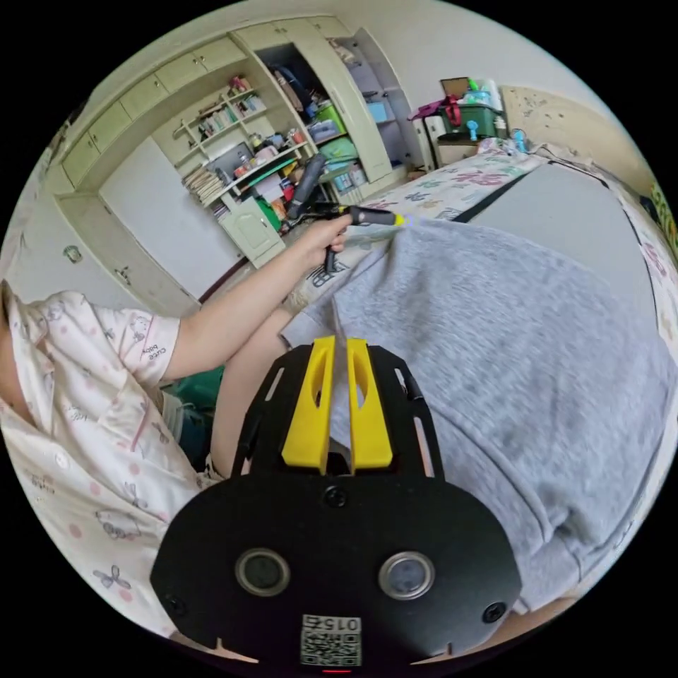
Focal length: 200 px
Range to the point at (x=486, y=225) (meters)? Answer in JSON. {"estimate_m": 0.260}
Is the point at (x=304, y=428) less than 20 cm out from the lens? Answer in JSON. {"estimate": true}
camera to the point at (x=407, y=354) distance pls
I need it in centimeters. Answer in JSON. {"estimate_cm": 19.4}
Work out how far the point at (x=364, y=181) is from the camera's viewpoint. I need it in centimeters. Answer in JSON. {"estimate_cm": 185.9}
